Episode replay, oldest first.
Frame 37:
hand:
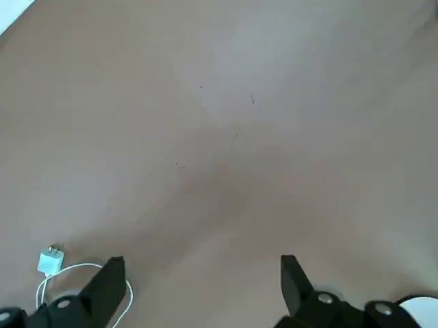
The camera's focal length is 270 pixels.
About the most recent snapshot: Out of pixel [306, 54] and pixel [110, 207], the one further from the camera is pixel [110, 207].
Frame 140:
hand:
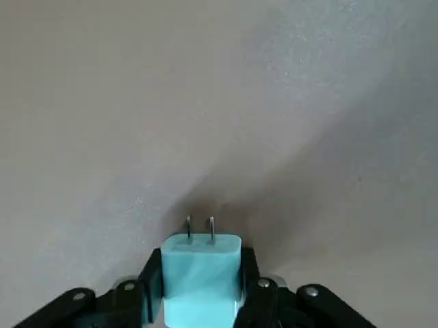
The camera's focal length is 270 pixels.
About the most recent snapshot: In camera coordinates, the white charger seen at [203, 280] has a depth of 12.6 centimeters.
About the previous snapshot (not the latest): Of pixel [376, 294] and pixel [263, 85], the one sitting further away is pixel [376, 294].
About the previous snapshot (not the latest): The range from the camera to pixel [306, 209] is 53.8 centimeters.
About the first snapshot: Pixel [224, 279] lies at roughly 58.3 centimeters from the camera.
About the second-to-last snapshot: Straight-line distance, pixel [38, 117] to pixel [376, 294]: 79.9 centimeters.
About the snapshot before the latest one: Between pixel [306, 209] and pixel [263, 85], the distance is 26.1 centimeters.
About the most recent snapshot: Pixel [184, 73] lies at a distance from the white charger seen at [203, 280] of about 11.0 centimeters.
